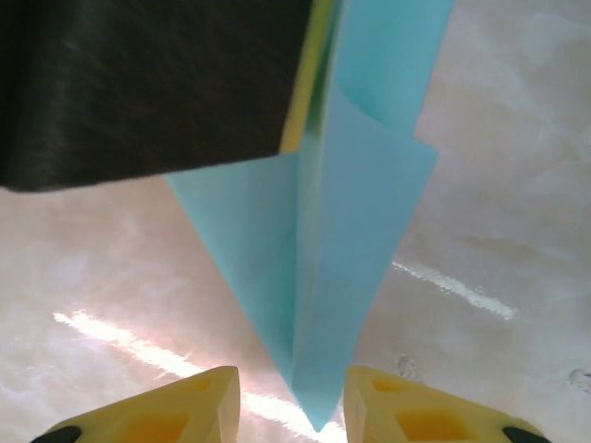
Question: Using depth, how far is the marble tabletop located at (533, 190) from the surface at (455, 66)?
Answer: About 4.3 centimeters apart.

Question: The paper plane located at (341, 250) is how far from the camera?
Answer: 12.0 centimeters, roughly.

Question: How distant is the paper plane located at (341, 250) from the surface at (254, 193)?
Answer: I get 3.1 centimeters.

